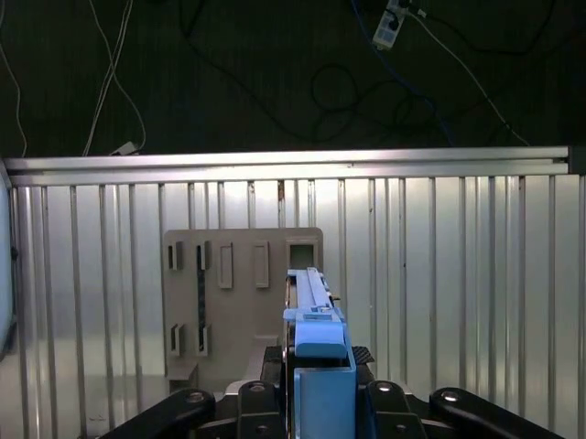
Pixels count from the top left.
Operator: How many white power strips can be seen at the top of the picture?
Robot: One
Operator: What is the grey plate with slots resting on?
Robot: The grey plate is on a ridged, silver metal surface.
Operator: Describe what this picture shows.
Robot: A black gripper with a light blue part between its fingers is above a ridged metal surface holding a grey slotted plate, with cables on the dark floor beyond.
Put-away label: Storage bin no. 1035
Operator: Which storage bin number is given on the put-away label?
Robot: Bin no. 1035
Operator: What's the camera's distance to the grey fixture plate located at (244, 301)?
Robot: 475 mm from the camera.
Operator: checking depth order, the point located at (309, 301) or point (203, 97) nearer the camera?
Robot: That would be the point located at (309, 301).
